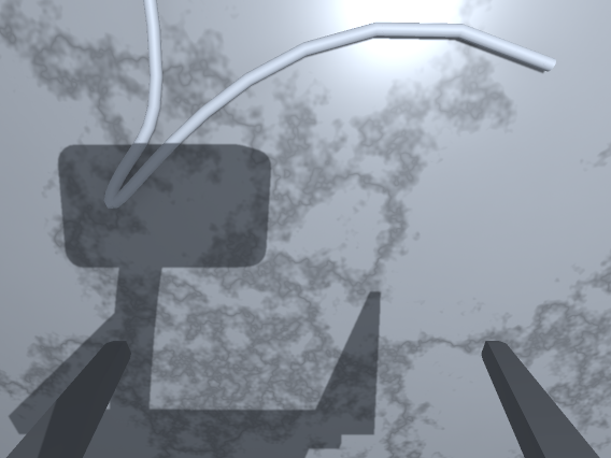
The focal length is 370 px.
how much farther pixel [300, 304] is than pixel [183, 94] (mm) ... 42
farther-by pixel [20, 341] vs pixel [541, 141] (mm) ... 52
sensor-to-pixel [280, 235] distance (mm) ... 199
